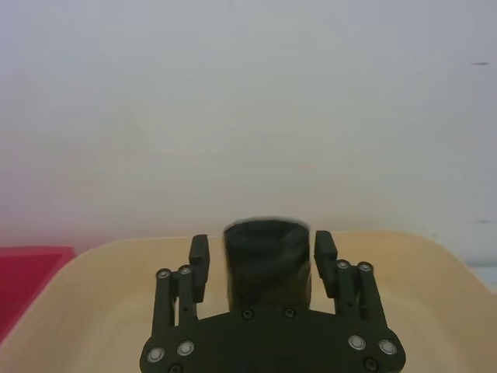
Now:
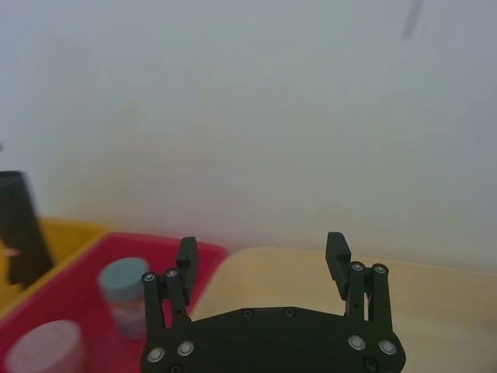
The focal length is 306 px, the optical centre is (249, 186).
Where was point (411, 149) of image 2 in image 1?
[263, 101]
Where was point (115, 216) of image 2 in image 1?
out of view
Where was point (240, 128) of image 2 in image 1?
[58, 91]
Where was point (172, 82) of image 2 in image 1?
out of view
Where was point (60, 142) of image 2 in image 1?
out of view
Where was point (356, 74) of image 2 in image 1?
[186, 12]
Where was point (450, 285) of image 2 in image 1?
hidden
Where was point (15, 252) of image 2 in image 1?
out of view
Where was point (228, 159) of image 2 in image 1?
[54, 134]
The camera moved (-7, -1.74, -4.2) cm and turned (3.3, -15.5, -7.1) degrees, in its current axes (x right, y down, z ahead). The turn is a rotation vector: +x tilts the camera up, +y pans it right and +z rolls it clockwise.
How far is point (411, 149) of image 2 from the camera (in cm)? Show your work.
Match in image 1: (263, 101)
Lens distortion: small
With the camera's turn undone = (263, 101) rotated by (-3.3, 15.5, 7.1) degrees = (358, 123)
Parallax in x = 358 - 411 = -53 px
Pixels from centre = 358 - 249 = 109 px
Depth = (focal length · move right - pixels from centre · move ahead) / parallax = (306 · (-7) - 109 · (-4.2)) / (-53) = (-2142 - (-457.8)) / (-53) = -1684.2 / (-53) = 31.8 cm
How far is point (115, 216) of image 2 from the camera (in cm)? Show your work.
Match in image 1: out of view, so can't triangulate
Depth by eye ≈ 47.5 cm
